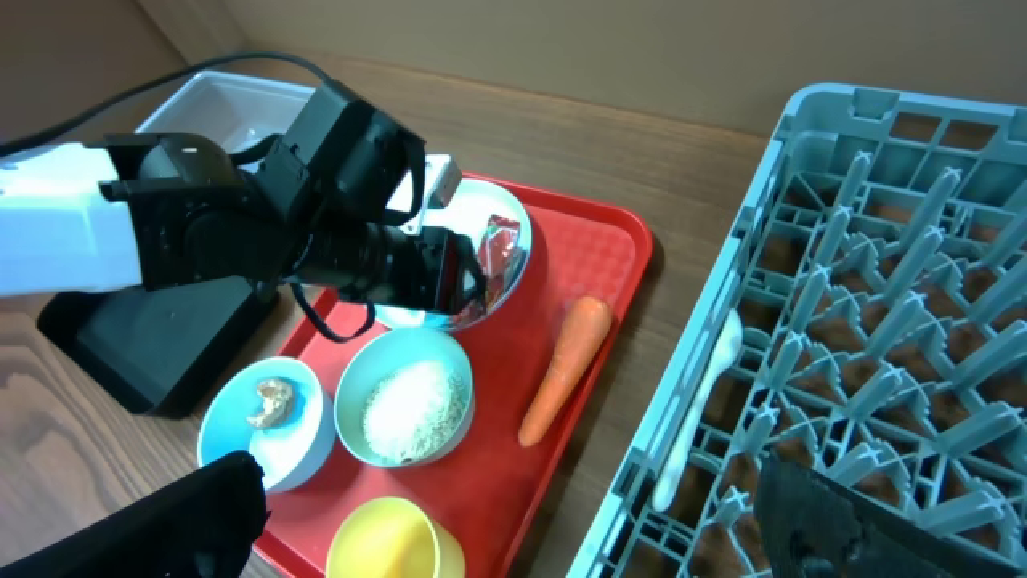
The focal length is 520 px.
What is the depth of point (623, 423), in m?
0.41
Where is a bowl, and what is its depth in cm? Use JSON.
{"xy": [291, 447], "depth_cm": 46.2}
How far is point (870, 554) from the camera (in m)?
0.07
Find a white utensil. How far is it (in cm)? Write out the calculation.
Pixel: (729, 342)
Endpoints: (655, 509), (739, 320)
Size in pixels = √((739 - 655)² + (509 - 320)²) = 207 px
Physical size ≈ 14.7 cm
Distance = focal length · physical size / size in pixels = 520 · 14.7 / 207 = 36.9 cm
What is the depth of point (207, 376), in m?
0.52
